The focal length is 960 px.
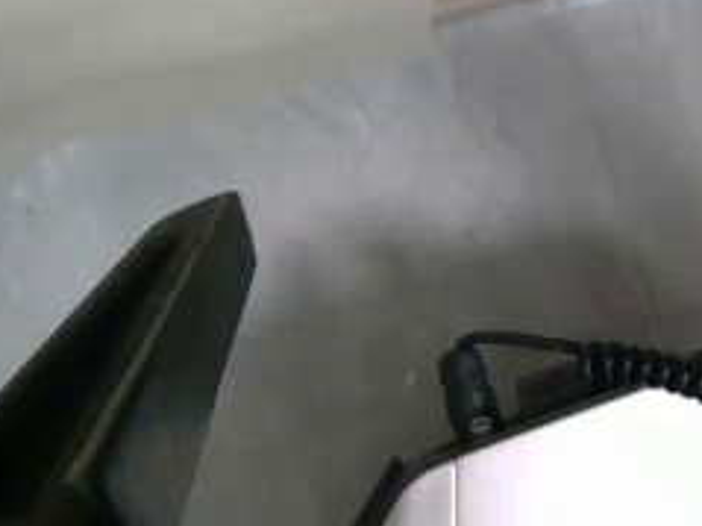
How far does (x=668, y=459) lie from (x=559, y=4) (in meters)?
0.387

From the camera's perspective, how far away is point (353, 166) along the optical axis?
71.0cm

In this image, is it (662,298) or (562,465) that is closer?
(562,465)

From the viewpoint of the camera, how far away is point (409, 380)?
2.304 feet

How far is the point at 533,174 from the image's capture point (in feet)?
2.329

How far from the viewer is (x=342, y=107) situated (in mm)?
711

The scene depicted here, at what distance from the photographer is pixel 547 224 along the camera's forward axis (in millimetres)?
708

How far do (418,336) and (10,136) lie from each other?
1.049 feet

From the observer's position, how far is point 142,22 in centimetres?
39.6

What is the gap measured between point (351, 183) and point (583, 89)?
0.622ft

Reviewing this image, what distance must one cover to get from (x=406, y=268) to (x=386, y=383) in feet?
0.278

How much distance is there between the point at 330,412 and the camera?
0.702 m

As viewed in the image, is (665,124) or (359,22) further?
(665,124)

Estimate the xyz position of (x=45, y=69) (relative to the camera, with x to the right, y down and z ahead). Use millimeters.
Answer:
(-121, -79, 417)

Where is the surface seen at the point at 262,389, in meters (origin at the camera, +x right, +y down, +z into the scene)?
(-0.059, 0.090, 0.703)

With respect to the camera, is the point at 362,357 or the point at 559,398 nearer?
the point at 559,398

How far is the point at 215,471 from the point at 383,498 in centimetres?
23.9

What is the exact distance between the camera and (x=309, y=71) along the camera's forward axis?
534mm

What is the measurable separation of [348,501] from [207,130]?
0.928ft

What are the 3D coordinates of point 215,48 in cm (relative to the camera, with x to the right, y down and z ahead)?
(-5.8, -9.7, 45.0)

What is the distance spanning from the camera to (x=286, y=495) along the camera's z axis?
2.292ft
